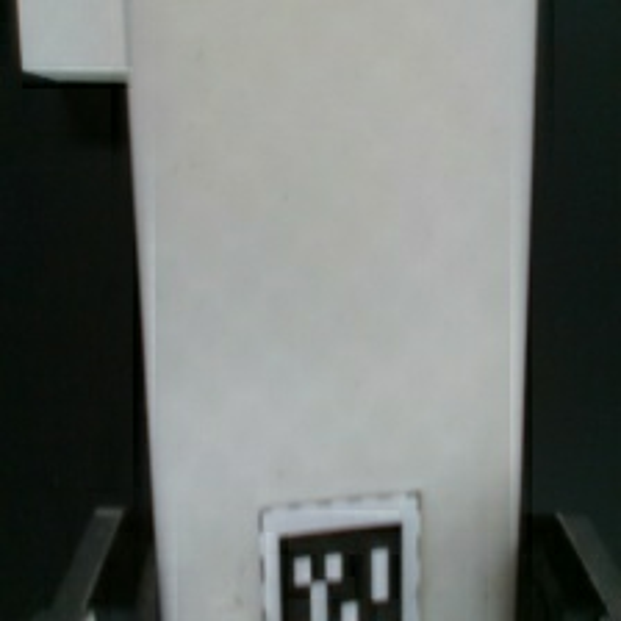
### The spot at pixel (370,264): less than 13 centimeters from camera? Answer yes or no.
Yes

### Along the viewing direction, how far away is the spot at pixel (439,347), in centimetres?
6.4 centimeters or so.

### How much distance lies between the spot at pixel (439,347) and the spot at pixel (602,54), point to point, in centimetres?
approx 22.4 centimeters

